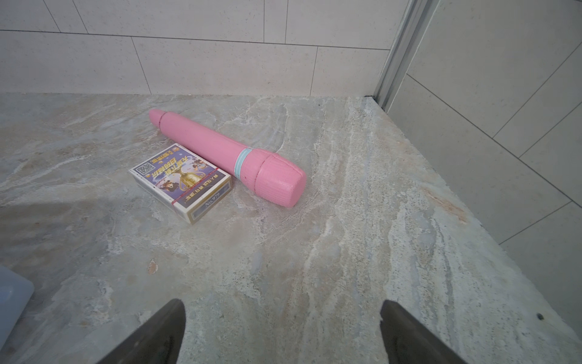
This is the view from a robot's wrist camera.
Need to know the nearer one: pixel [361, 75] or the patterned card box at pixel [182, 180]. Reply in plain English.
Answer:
Of pixel [361, 75] and the patterned card box at pixel [182, 180], the camera is closer to the patterned card box at pixel [182, 180].
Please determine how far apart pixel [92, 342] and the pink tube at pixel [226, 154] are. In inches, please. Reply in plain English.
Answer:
Going straight from pixel [92, 342] to the pink tube at pixel [226, 154] covers 6.7 in.
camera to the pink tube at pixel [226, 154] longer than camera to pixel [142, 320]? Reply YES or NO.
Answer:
YES
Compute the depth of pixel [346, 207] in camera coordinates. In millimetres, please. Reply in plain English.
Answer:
Seen from the camera, pixel [346, 207] lies at a depth of 226 mm.
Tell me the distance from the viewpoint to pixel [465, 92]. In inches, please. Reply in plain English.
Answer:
Pixel [465, 92] sits 11.2 in from the camera.
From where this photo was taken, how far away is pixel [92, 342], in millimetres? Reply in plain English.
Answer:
The distance between the lens and pixel [92, 342] is 137 mm.
